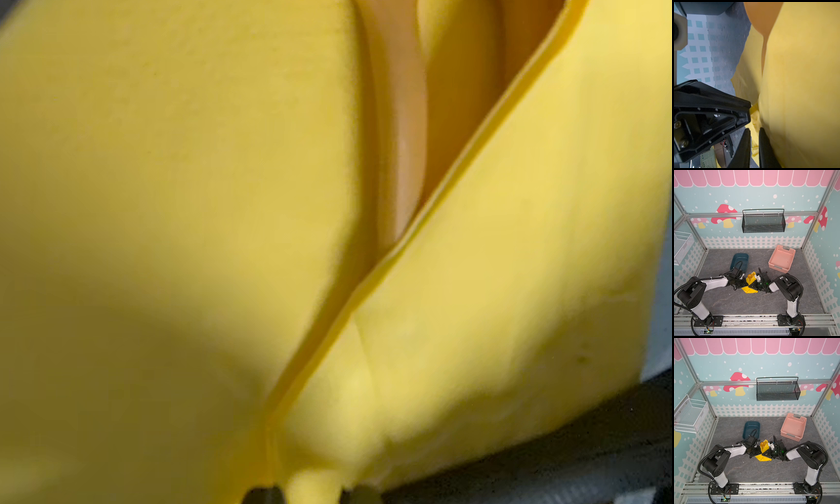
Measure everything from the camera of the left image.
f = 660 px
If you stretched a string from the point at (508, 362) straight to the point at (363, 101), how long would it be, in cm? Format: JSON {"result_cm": 5}
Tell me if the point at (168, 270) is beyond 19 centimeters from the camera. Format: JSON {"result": false}
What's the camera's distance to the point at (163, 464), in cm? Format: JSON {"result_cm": 9}
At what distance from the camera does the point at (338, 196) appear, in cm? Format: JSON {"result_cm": 10}
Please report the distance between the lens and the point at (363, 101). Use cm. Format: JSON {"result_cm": 9}
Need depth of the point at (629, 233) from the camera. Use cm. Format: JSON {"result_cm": 12}
